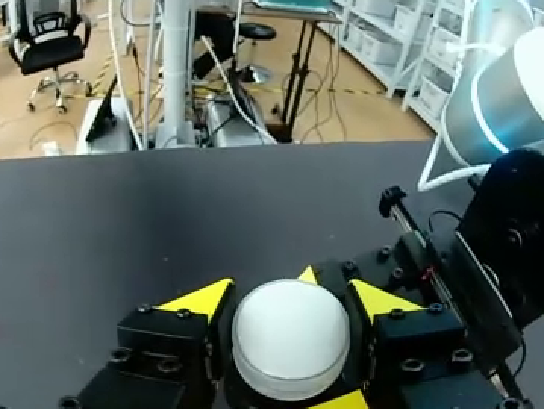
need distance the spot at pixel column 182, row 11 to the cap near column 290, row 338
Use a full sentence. The cap near column 290, row 338 lies at a distance from the spot at pixel column 182, row 11 of about 126.5cm.
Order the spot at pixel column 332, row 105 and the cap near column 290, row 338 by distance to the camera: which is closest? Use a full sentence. Measured from the camera, the closer of the spot at pixel column 332, row 105 and the cap near column 290, row 338 is the cap near column 290, row 338.
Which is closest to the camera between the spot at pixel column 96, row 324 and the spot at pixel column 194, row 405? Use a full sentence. When the spot at pixel column 96, row 324 and the spot at pixel column 194, row 405 are compared by distance to the camera, the closer is the spot at pixel column 194, row 405.
